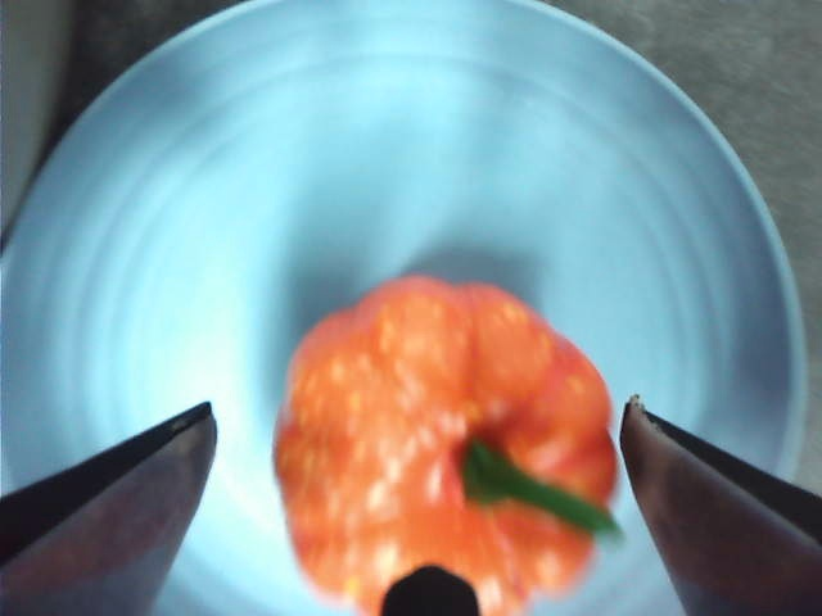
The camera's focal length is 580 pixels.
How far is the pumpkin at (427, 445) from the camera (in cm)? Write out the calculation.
True size ≈ 7.0 cm
Endpoints: (276, 445), (613, 445)
Size in pixels = 613 - 276 = 337 px
Depth = focal length × true size / size in pixels = 580 × 7.0 / 337 = 12.0 cm
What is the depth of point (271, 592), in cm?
17.3
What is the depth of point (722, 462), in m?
0.103
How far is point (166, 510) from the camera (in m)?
0.107
